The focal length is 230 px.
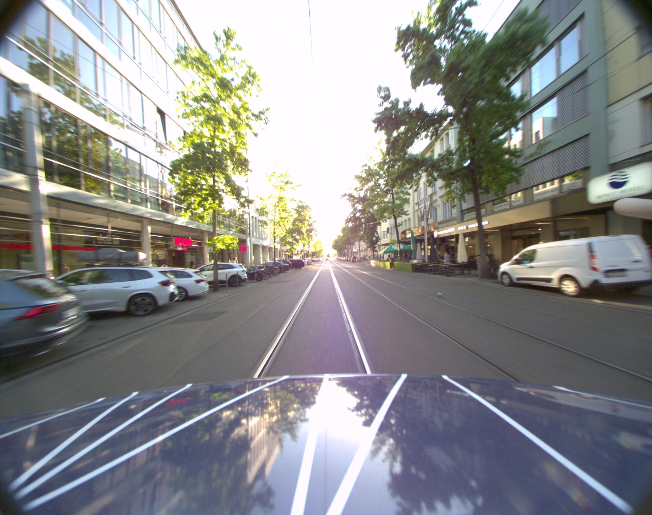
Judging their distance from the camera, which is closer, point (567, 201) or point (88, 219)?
point (567, 201)

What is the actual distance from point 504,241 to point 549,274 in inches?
420

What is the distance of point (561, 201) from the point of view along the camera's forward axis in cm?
1016

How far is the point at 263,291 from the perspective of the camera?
12686 mm

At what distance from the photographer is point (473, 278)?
45.5 feet

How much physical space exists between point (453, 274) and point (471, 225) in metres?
3.72

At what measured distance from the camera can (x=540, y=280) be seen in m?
8.23

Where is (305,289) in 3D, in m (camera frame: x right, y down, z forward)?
(-1.15, 1.58, 12.21)

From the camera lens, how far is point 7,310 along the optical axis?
11.4ft

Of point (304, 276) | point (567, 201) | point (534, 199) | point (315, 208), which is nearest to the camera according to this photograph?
point (567, 201)

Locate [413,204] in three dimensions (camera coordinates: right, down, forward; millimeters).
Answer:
(12630, -8089, 33592)

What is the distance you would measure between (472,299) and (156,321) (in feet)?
34.6

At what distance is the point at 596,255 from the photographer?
662 cm

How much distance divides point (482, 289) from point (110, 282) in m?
14.5

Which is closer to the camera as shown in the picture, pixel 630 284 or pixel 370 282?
pixel 630 284

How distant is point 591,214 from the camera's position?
34.8 ft

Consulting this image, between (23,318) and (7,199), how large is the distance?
7979 millimetres

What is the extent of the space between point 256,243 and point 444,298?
26952mm

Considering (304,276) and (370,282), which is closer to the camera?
(370,282)

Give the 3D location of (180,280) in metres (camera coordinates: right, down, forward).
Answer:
(-6.30, 0.87, 9.81)

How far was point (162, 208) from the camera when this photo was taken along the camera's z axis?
14377 mm

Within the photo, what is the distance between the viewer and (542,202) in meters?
13.4

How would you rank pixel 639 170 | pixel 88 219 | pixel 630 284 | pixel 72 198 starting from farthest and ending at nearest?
pixel 88 219, pixel 72 198, pixel 639 170, pixel 630 284
